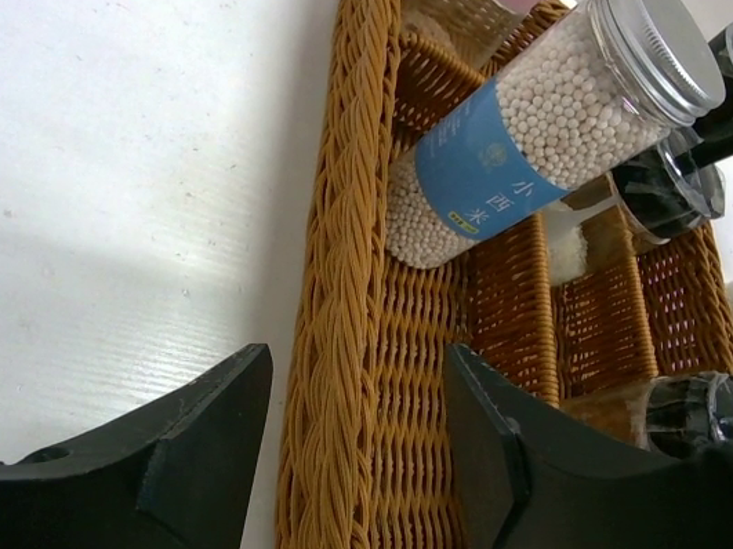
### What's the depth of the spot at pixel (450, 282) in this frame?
0.296 m.

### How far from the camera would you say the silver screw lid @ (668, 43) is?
0.171 m.

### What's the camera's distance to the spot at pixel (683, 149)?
0.256 m.

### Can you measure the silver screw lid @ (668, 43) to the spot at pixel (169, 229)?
0.194 m.

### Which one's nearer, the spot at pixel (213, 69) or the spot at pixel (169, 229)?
The spot at pixel (169, 229).

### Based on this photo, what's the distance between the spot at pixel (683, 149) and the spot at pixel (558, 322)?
0.125 m.

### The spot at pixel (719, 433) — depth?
0.189 m.

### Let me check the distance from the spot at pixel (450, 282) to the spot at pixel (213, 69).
0.163 m.

